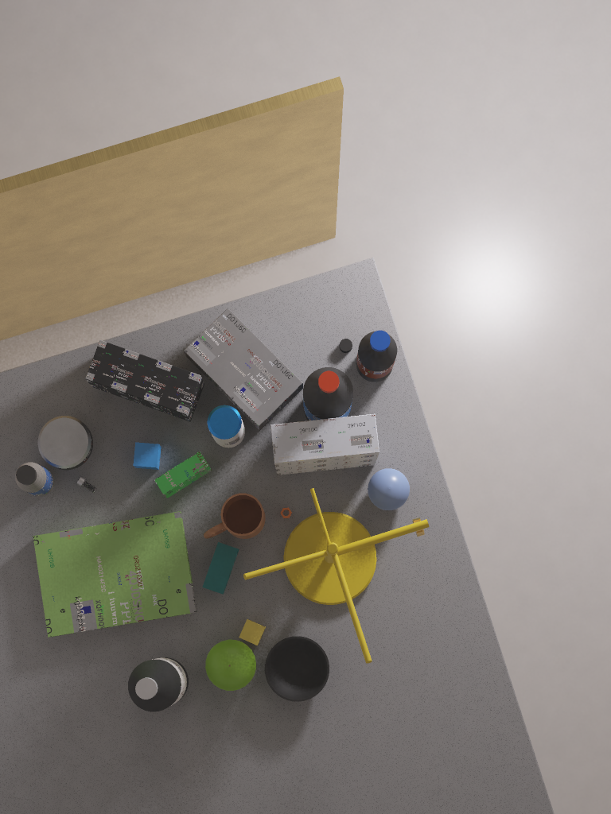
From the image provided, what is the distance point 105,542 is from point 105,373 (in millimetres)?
270

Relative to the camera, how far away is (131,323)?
350.6 cm

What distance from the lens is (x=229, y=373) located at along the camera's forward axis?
2688 mm

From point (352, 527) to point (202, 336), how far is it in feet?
1.268

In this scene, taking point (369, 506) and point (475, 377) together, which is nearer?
point (369, 506)

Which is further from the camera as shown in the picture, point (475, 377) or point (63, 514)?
point (475, 377)

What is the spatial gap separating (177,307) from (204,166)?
2.676ft

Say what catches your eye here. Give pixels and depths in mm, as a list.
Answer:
- bottle (327, 394): 2479 mm
- box (324, 444): 2532 mm

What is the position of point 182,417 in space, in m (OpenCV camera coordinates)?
(-0.197, 0.017, 2.717)

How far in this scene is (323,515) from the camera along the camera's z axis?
2.707 meters

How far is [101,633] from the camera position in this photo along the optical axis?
8.855 feet

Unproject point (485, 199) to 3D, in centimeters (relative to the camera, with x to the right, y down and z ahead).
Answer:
(37.5, -43.3, 353.6)

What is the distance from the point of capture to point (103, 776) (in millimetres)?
2671

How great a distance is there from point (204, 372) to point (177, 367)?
5.4 centimetres

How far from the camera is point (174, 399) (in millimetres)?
2650

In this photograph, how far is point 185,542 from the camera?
106.92 inches

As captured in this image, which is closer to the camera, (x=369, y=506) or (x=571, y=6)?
(x=369, y=506)

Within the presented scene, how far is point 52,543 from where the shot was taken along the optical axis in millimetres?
2691
